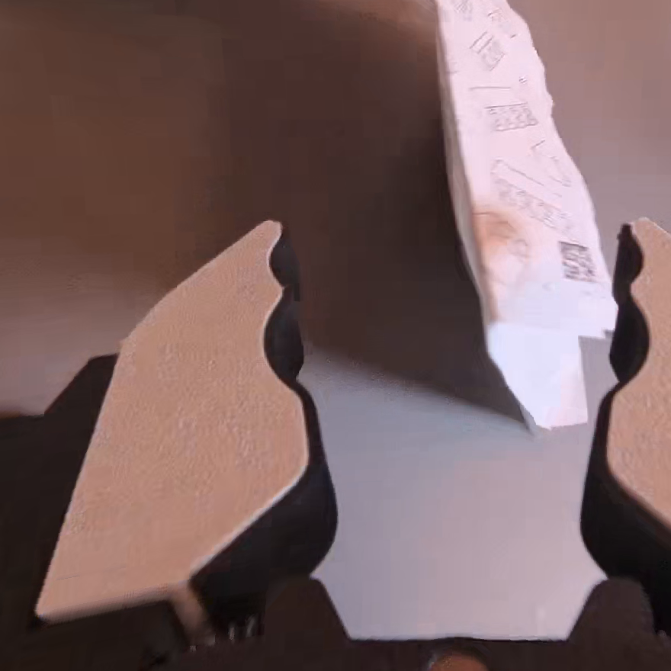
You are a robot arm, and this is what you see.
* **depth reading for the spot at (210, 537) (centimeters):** 7.2
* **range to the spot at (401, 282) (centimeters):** 28.7
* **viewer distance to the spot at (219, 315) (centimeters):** 10.2
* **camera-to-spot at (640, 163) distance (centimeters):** 33.9
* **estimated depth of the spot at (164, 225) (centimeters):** 28.7
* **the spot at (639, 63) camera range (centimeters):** 37.8
